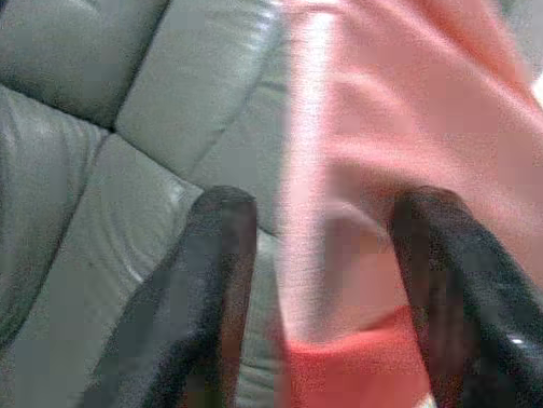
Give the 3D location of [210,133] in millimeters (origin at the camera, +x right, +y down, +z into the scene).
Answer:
(-85, -100, 618)

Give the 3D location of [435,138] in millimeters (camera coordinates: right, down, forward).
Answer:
(41, -16, 105)

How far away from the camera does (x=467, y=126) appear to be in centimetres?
10.9

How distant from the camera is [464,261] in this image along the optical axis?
0.066 meters

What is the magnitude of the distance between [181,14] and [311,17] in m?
0.706

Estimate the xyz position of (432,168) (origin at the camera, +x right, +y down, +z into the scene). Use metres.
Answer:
(0.039, -0.009, 0.104)

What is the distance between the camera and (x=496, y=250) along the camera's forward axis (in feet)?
0.220

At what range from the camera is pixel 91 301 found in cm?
67.6

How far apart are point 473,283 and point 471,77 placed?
6.7 centimetres

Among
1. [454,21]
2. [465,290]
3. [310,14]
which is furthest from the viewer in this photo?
[454,21]

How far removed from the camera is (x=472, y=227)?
2.91 inches

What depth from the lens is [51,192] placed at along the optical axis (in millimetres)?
758

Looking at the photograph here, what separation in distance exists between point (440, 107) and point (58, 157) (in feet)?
2.543

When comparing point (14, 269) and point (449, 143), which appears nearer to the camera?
point (449, 143)

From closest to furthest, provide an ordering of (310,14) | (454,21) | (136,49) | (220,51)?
(310,14) → (454,21) → (220,51) → (136,49)

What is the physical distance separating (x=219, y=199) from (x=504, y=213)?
78 millimetres

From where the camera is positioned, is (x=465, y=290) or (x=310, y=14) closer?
(x=465, y=290)

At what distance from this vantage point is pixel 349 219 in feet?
0.302

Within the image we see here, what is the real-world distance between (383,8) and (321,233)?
0.051 metres

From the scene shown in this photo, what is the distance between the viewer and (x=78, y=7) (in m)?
0.716

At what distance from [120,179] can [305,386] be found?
68.0cm

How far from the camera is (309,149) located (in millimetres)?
85
